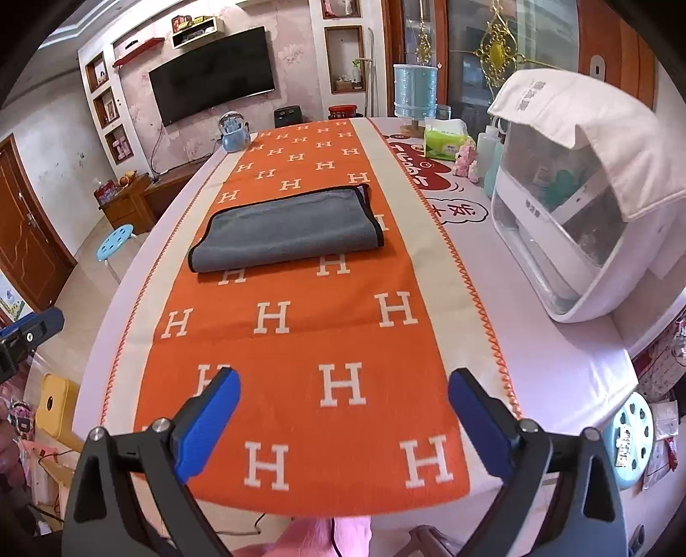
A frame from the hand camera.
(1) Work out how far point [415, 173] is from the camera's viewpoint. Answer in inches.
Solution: Around 21 inches.
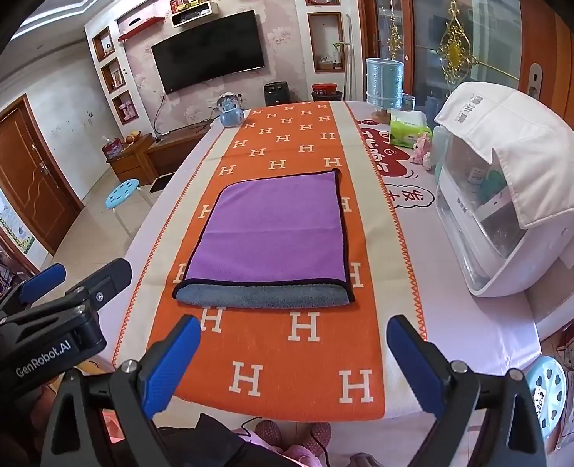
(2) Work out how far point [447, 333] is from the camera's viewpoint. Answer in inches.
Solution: Around 11 inches.
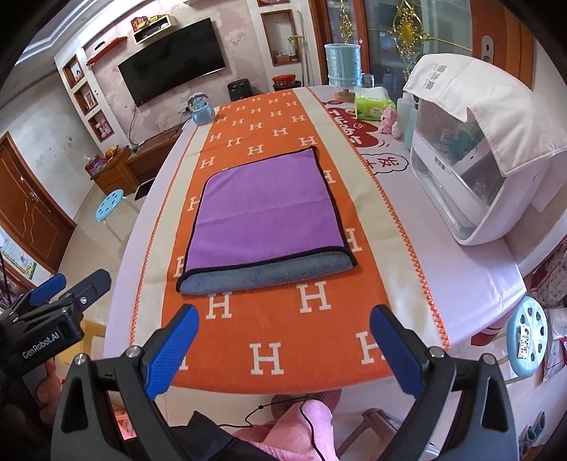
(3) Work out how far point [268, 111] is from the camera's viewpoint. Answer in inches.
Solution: Around 29 inches.
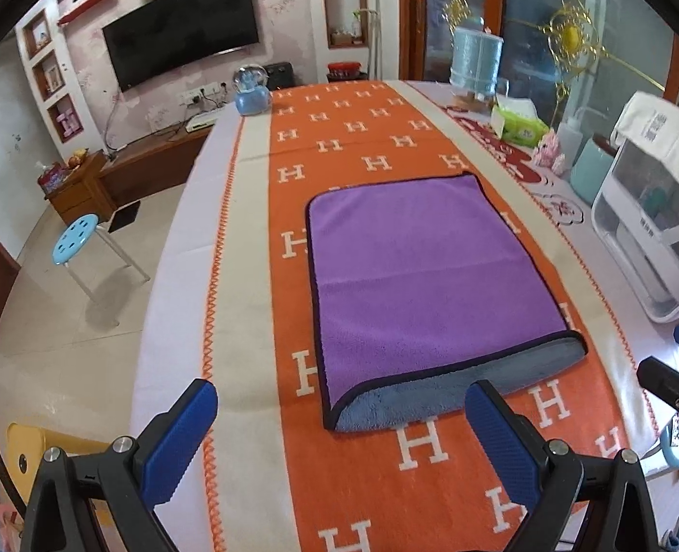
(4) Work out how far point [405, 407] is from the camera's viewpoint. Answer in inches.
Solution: Around 9 inches.
